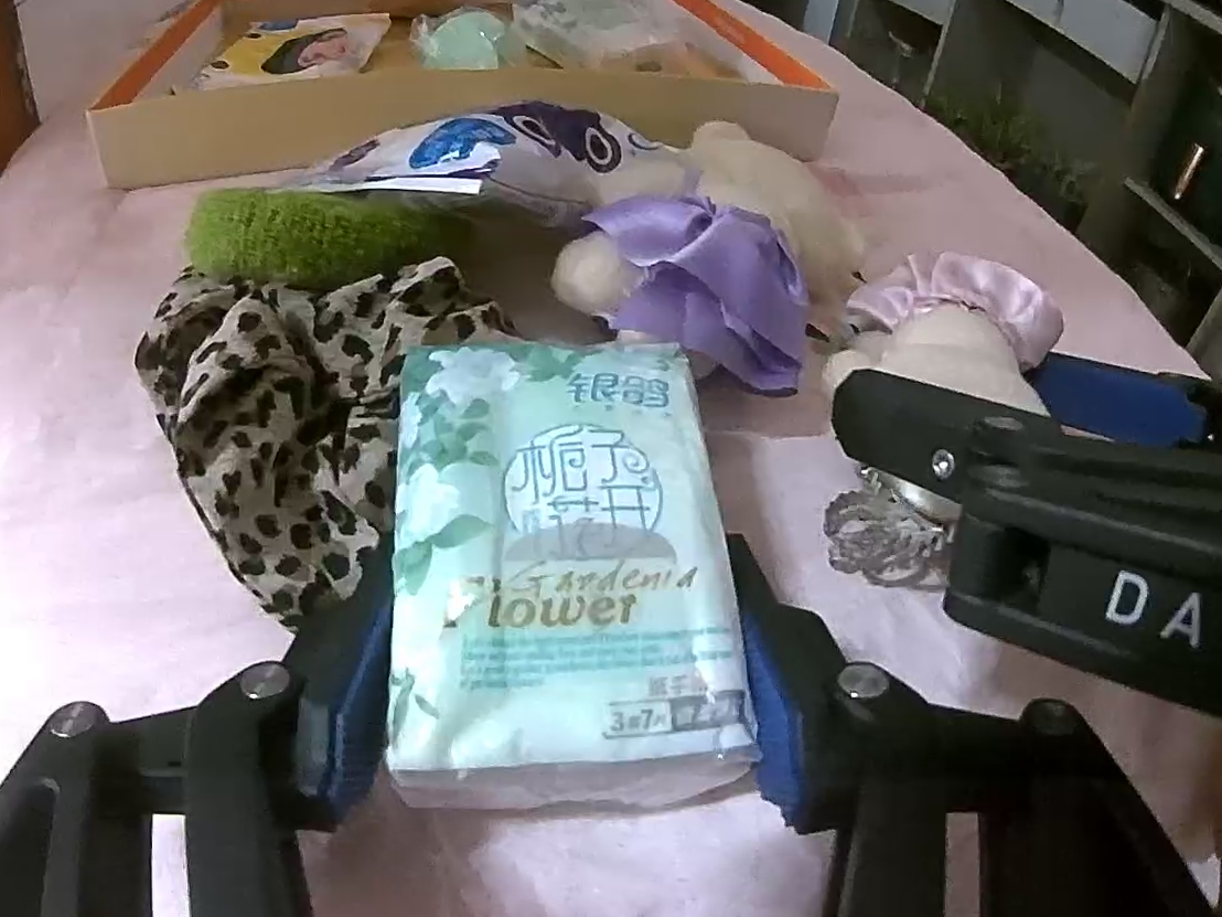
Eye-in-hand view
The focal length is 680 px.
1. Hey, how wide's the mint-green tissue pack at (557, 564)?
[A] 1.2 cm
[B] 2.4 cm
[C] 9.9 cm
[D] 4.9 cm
[D]
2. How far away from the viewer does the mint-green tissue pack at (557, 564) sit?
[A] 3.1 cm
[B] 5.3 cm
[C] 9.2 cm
[C]
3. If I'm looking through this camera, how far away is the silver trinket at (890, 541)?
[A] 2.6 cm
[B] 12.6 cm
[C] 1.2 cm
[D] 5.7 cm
[B]
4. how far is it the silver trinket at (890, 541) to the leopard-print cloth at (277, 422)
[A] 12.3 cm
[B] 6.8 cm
[A]
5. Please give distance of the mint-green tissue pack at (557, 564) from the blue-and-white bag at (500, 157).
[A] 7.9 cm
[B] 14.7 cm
[A]
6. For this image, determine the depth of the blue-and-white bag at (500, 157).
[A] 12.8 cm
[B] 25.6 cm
[A]
